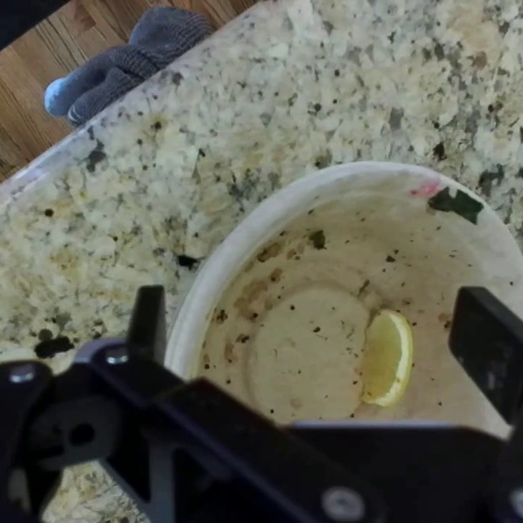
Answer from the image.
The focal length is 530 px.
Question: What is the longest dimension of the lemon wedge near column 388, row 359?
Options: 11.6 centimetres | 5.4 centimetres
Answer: 5.4 centimetres

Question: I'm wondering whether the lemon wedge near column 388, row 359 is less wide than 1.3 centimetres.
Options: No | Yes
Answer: No

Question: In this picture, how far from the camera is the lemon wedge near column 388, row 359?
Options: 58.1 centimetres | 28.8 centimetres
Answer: 28.8 centimetres

